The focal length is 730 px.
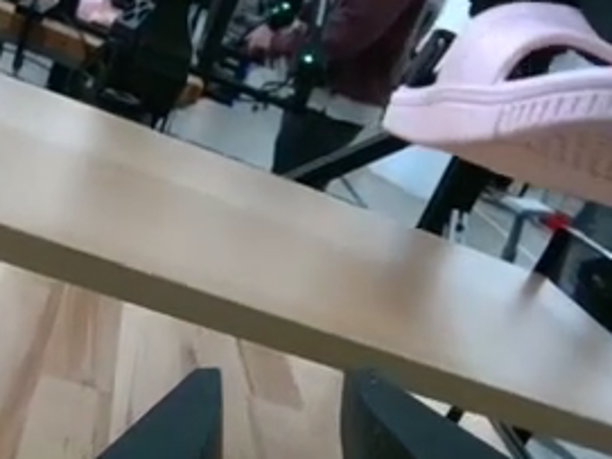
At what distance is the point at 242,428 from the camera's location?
44.9cm

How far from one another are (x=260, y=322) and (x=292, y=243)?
0.087 m

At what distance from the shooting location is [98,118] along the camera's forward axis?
372mm

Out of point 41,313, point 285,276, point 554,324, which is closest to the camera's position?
point 285,276

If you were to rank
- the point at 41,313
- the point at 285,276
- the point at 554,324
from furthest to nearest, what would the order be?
the point at 41,313 → the point at 554,324 → the point at 285,276

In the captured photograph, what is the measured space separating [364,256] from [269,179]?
0.091 metres

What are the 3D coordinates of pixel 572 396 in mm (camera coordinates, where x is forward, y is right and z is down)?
(278, 98, 62)

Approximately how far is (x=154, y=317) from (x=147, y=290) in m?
0.328

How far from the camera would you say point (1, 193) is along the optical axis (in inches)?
8.89

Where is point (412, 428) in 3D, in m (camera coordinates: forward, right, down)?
(0.083, 0.012, 0.022)

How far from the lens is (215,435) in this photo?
8.5 cm

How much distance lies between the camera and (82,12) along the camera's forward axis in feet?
5.738

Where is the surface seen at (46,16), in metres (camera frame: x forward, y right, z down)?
(1.654, -0.596, -0.486)

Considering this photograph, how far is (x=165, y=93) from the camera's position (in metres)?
0.782

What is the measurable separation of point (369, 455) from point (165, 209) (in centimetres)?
20.4

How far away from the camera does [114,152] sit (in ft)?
1.065

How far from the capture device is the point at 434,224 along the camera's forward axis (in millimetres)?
831

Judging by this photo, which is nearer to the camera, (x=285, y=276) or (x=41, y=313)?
(x=285, y=276)

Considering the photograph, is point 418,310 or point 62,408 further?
point 62,408

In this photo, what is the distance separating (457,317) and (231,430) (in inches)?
7.48

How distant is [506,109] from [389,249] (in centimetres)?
12.8

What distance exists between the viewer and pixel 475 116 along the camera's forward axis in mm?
271
